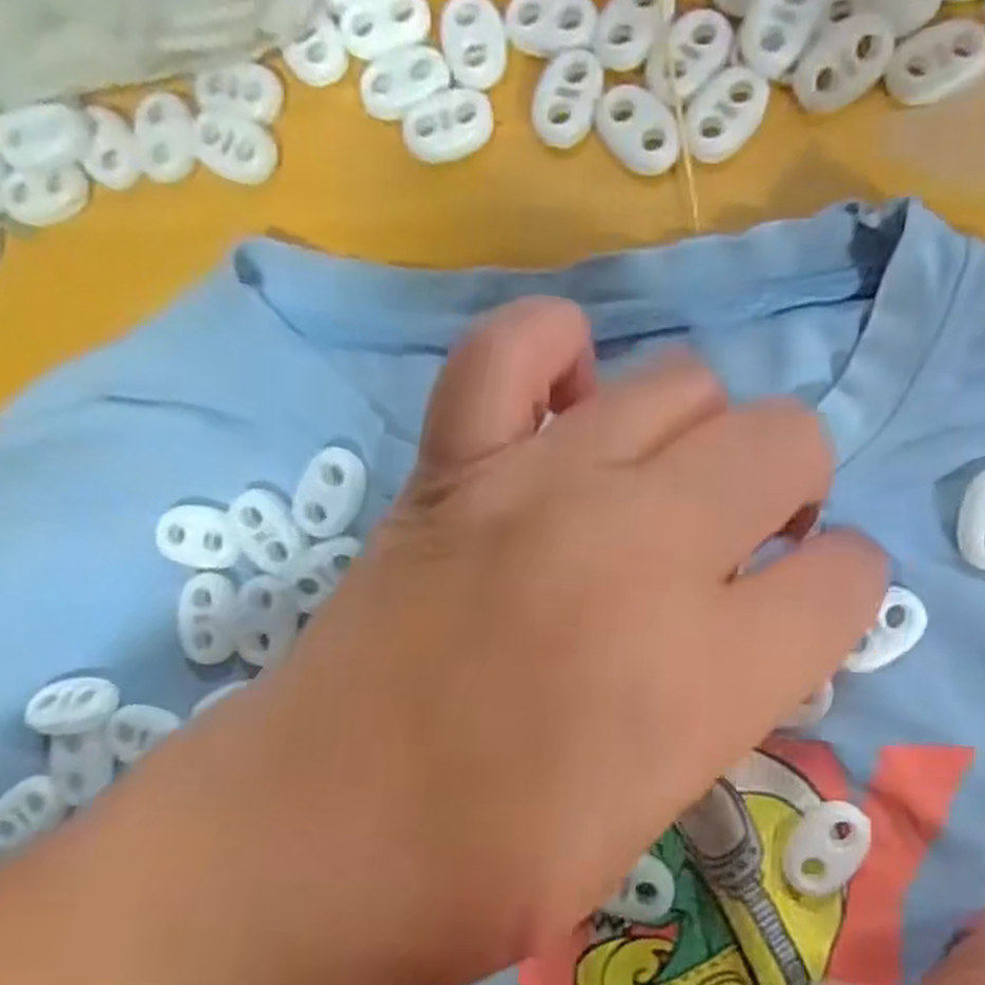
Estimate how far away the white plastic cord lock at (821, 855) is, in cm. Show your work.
Opposite edges: (825, 801), (825, 897)
True size: about 2.2 cm
Size in the image = 897 - 801 = 96 px
Focal length: about 840 px
Distance = focal length * true size / size in the image = 840 * 2.2 / 96 = 19.3 cm
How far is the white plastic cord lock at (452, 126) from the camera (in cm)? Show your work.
Opposite edges: (400, 126), (494, 126)
True size: about 2.2 cm
Size in the image = 494 - 400 = 94 px
Distance = focal length * true size / size in the image = 840 * 2.2 / 94 = 19.7 cm
